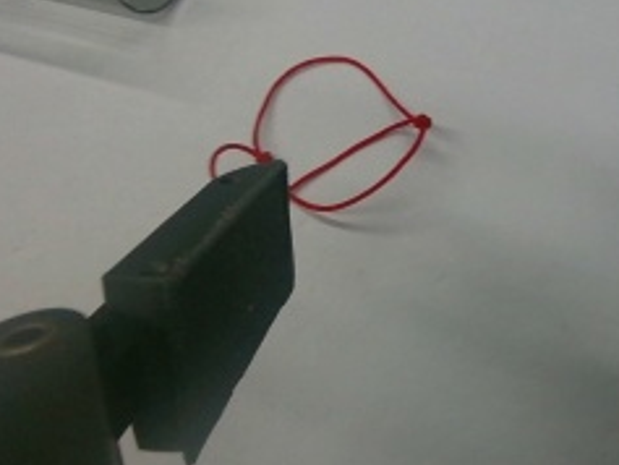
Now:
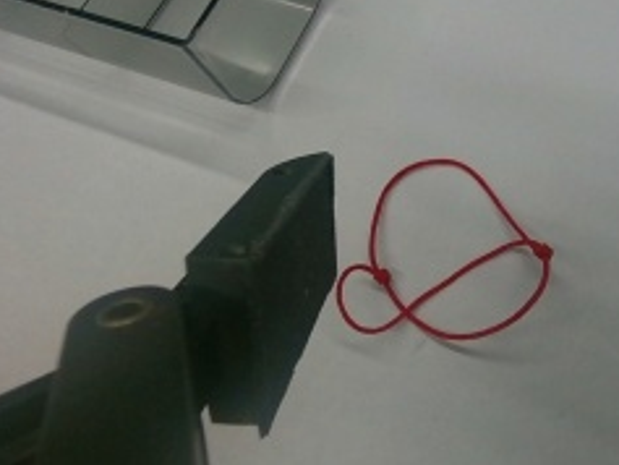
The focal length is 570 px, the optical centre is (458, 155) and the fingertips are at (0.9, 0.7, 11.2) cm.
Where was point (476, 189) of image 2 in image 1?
[367, 83]
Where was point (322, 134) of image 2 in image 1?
[218, 42]
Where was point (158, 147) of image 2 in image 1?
[49, 61]
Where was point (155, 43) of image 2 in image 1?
out of view
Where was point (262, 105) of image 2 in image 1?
[159, 19]
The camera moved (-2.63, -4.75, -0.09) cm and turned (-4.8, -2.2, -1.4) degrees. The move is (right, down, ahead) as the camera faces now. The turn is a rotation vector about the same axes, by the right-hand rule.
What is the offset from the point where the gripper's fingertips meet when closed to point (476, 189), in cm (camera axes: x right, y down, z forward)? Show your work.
Same point in image 1: (367, 83)
Lens distortion: small
Corrected for the turn = (367, 83) rotated by (4.8, 2.2, 1.4) degrees = (391, 32)
Shift in y = 32 - 189 = -157 px
Pixels from centre = 32 - 155 = -123 px
Depth = (focal length · move down - pixels from centre · move ahead) / shift = (570 · (-4.75) - (-123) · (-0.09)) / (-157) = (-2707.5 - 11.07) / (-157) = -2718.57 / (-157) = 17.3 cm
Right of the camera = (x - centre x) · depth / focal length = (476 - 458) · 17.3 / 570 = 0.5 cm
Down from the camera = (y - centre y) · depth / focal length = (189 - 155) · 17.3 / 570 = 1.0 cm
From the fingertips = (right, down, depth) - fingertips = (0.5, 1.0, 17.3) - (0.9, 0.7, 11.2) = (-0.4, 0.3, 6.1) cm
Would the fingertips close on that exact spot? no
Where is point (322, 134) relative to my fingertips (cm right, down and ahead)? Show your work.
Same point in image 1: (218, 42)
Lens distortion: small
Corrected for the turn = (218, 42) rotated by (4.8, 2.2, 1.4) degrees = (242, -12)
Shift in y = -12 - 134 = -146 px
Pixels from centre = -12 - 155 = -167 px
Depth = (focal length · move down - pixels from centre · move ahead) / shift = (570 · (-4.75) - (-167) · (-0.09)) / (-146) = (-2707.5 - 15.03) / (-146) = -2722.53 / (-146) = 18.6 cm
Right of the camera = (x - centre x) · depth / focal length = (322 - 458) · 18.6 / 570 = -4.4 cm
Down from the camera = (y - centre y) · depth / focal length = (134 - 155) · 18.6 / 570 = -0.7 cm
From the fingertips = (right, down, depth) - fingertips = (-4.4, -0.7, 18.6) - (0.9, 0.7, 11.2) = (-5.3, -1.4, 7.4) cm
Would the fingertips close on that exact spot? no
